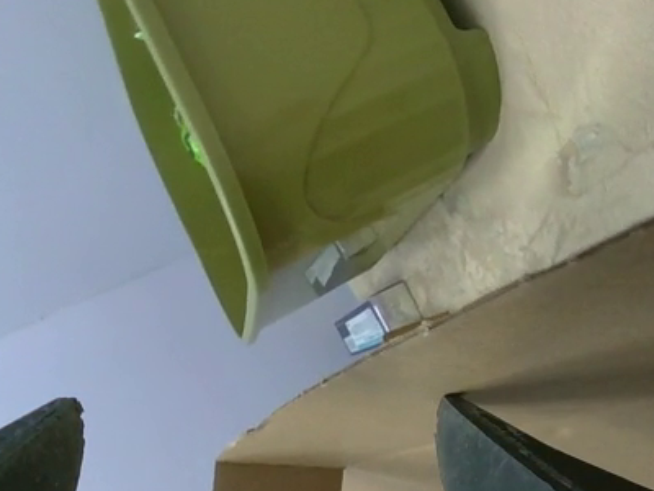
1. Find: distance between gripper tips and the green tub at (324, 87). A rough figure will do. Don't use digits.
twenty-two centimetres
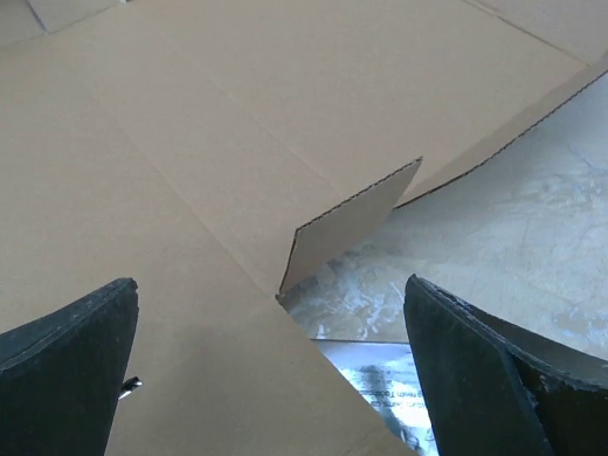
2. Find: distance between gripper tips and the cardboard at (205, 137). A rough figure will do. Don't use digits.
sixteen centimetres
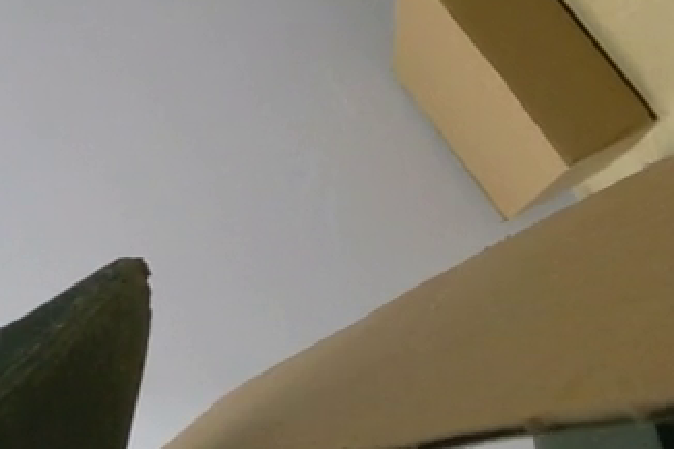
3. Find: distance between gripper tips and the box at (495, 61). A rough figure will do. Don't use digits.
thirty-eight centimetres
